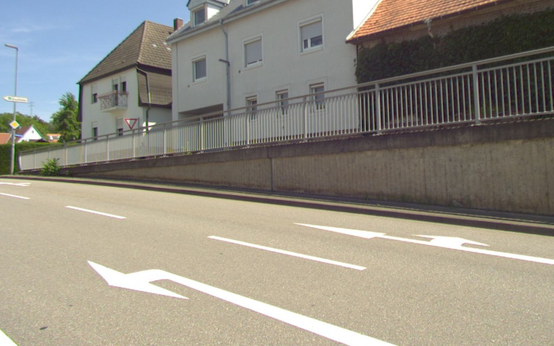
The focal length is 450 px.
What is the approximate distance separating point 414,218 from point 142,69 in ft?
86.0

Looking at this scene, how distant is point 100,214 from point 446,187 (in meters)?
7.94

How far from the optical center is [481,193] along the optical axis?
8852mm

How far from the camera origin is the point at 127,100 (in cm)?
3194

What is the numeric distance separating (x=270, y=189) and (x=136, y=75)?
2120 centimetres

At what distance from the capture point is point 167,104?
3192 centimetres

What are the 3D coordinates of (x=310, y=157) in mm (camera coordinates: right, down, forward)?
(909, -415, 12213)

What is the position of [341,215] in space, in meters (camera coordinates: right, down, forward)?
(1.42, 0.90, 9.87)

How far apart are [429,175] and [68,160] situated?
20693 mm

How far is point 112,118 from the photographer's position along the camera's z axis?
33408 millimetres

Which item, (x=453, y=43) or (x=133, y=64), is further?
(x=133, y=64)

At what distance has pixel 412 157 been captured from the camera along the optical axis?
995cm

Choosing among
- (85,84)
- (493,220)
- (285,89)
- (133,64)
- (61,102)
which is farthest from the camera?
(61,102)

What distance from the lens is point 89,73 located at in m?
36.4

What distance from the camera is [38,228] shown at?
30.2 ft

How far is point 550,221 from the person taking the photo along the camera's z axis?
769cm

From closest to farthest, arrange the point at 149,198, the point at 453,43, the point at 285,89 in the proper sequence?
the point at 149,198, the point at 453,43, the point at 285,89

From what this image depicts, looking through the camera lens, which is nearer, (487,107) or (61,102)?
(487,107)

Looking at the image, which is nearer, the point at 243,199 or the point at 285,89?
the point at 243,199

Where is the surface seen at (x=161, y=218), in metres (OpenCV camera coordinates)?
(-2.44, 0.93, 10.06)

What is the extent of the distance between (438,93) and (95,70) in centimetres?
2859

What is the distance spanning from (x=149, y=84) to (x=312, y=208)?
77.0 feet

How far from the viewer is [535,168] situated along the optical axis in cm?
812
